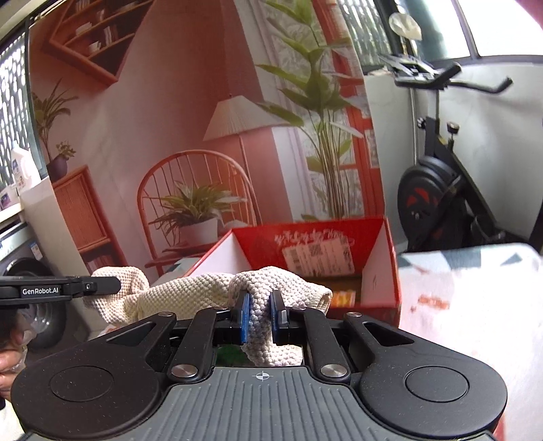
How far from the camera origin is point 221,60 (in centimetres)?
67.8

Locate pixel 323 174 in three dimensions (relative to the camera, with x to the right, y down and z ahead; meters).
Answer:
(0.225, -0.223, 0.865)

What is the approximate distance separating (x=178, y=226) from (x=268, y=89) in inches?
22.39

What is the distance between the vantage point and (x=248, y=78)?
0.713 metres

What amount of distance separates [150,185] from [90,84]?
0.460 m

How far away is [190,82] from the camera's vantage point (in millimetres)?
694

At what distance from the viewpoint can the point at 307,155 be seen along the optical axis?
835 millimetres

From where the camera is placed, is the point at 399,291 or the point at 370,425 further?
the point at 399,291

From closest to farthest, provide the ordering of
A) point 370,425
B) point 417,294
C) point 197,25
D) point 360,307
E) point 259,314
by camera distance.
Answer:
point 370,425, point 259,314, point 360,307, point 417,294, point 197,25

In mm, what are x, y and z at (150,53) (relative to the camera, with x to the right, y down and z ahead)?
(-369, -620, 627)

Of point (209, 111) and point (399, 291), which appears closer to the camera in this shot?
point (399, 291)

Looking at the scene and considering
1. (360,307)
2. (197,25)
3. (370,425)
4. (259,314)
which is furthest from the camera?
(197,25)

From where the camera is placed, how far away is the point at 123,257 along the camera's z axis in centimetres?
87.9

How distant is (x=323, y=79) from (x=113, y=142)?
0.759m

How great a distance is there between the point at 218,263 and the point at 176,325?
0.380 metres

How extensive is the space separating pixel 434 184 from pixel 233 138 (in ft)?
2.727

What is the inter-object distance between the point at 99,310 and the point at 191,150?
67.8cm

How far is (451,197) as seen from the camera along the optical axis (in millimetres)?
764

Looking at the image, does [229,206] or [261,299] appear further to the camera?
[229,206]

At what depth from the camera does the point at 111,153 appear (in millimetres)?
738

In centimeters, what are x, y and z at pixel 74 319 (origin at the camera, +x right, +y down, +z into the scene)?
(-116.2, 51.8, 121.4)

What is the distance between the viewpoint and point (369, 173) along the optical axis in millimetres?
880

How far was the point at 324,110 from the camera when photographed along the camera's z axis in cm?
78.0
